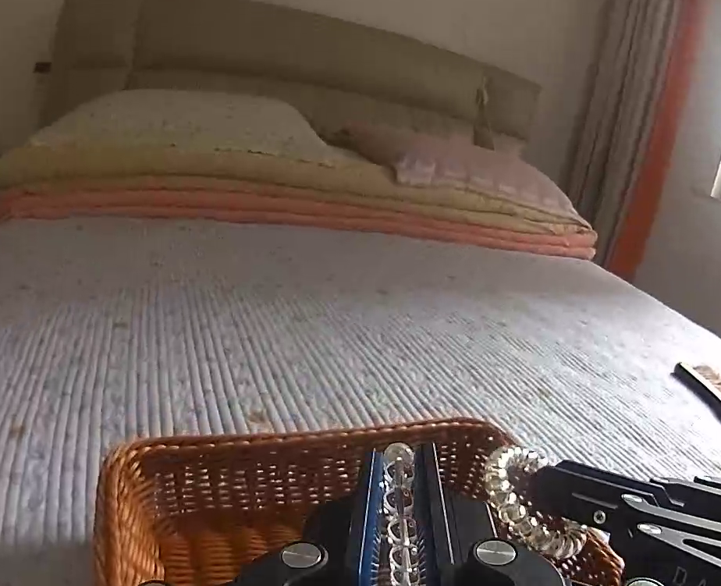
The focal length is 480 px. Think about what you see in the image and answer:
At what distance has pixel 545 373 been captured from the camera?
2.038 feet

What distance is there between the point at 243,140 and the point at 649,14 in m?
1.993

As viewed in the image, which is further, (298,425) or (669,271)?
(669,271)

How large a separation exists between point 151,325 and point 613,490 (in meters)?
0.521

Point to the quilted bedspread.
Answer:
(90, 374)

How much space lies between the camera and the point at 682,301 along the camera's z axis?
1.735 meters

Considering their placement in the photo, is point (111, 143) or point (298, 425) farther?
point (111, 143)

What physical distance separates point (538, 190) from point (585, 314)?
62.7 cm

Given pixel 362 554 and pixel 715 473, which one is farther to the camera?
pixel 715 473

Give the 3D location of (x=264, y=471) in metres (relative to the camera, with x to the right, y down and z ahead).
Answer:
(-0.065, 0.115, 0.296)

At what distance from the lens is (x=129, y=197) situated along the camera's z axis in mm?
941

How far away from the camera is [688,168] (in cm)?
171.1

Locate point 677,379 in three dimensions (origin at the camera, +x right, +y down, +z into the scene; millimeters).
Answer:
(558, 142, 706)

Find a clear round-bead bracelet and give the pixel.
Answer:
(402, 553)

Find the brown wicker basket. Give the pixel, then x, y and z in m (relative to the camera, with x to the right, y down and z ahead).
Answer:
(144,514), at (-0.138, 0.133, 0.255)

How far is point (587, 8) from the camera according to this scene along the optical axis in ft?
6.306

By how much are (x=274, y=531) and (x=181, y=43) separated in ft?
5.079

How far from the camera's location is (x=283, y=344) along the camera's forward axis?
560 millimetres

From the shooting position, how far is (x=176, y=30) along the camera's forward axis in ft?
4.375

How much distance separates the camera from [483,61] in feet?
6.180
